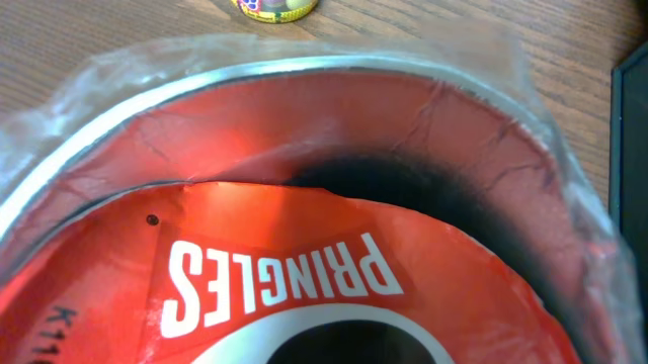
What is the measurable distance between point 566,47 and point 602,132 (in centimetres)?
6.0

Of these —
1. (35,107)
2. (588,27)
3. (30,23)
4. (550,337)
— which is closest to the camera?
(550,337)

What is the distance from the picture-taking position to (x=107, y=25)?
0.578 feet

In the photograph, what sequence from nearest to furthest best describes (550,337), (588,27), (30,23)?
(550,337), (30,23), (588,27)

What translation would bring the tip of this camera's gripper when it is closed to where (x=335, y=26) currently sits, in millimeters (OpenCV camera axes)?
(6, -122, 91)

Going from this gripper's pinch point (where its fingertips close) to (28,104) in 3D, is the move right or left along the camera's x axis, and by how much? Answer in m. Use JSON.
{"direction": "left", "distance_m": 0.139}

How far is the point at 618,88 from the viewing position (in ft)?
0.584

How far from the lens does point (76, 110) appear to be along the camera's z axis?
0.153 m

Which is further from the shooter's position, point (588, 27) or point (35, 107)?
point (588, 27)

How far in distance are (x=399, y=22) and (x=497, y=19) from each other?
6.2 cm

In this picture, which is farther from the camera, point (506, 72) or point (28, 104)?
point (506, 72)

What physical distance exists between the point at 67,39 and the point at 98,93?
0.043 m

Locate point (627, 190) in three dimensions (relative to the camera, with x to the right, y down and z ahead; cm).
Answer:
(13.9, 0.4, 15.0)

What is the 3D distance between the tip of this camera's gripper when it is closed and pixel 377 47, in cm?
14.2

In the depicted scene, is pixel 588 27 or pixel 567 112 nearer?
pixel 567 112

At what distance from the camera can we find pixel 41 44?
0.168 meters

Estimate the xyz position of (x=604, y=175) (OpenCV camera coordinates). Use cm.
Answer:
(13.5, -0.3, 15.8)

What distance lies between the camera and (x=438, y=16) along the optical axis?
196 millimetres

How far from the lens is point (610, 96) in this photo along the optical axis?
17.9 centimetres

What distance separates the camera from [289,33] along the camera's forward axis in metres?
0.182

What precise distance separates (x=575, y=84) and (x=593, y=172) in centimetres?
5.5

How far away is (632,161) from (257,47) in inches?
7.64

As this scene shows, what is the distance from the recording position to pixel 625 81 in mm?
176

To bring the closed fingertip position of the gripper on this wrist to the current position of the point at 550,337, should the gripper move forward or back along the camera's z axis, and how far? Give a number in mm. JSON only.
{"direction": "back", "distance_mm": 30}

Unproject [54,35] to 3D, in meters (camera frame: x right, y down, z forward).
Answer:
(-0.143, -0.077, 0.171)

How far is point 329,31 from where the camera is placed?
184mm

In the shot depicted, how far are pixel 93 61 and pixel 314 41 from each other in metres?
0.114
